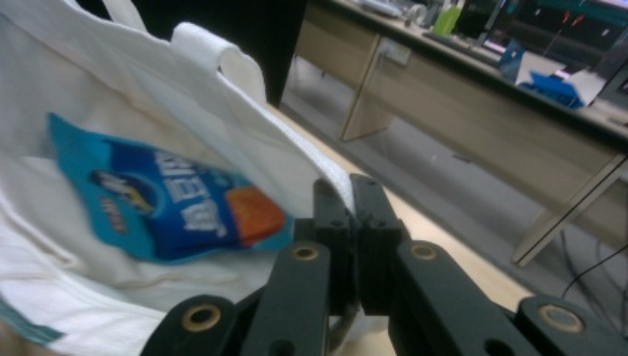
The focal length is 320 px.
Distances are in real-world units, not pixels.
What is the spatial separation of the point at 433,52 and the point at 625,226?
1.125 meters

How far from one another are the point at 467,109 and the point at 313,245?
1747mm

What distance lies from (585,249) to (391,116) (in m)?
1.476

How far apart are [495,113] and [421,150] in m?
0.940

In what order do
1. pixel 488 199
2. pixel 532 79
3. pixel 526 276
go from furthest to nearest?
pixel 488 199 → pixel 526 276 → pixel 532 79

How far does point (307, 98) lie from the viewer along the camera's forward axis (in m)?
2.518

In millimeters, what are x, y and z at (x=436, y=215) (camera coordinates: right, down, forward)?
(710, 221, 1861)

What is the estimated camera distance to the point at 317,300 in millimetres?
57

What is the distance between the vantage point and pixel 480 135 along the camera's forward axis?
1.604 metres

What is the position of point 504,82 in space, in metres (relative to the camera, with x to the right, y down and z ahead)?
(0.811, -0.405, 1.360)

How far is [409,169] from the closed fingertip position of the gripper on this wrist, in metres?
2.156

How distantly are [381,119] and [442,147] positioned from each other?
602 millimetres

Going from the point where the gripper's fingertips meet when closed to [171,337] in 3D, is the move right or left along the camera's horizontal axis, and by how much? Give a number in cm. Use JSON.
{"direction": "left", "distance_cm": 3.2}

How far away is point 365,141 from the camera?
229.4cm

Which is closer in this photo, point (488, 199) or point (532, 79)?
point (532, 79)

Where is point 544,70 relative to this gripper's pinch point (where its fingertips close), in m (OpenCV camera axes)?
(0.979, -0.465, 1.254)

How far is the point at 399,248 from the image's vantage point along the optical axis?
0.071m

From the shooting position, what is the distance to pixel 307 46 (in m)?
2.188

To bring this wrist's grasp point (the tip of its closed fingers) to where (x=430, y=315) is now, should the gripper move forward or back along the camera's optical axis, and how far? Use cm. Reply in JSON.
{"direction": "back", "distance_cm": 5.8}

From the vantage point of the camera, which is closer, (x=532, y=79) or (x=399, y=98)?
(x=532, y=79)

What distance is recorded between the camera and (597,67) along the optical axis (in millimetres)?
1590

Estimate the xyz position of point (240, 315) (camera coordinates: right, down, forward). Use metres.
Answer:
(-0.014, 0.026, 0.060)

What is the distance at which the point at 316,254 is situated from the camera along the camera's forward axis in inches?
2.76

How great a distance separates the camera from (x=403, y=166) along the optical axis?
7.153ft

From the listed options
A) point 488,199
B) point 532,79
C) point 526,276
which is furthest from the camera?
point 488,199

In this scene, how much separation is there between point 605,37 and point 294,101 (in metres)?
1.783

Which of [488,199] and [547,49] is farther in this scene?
[488,199]
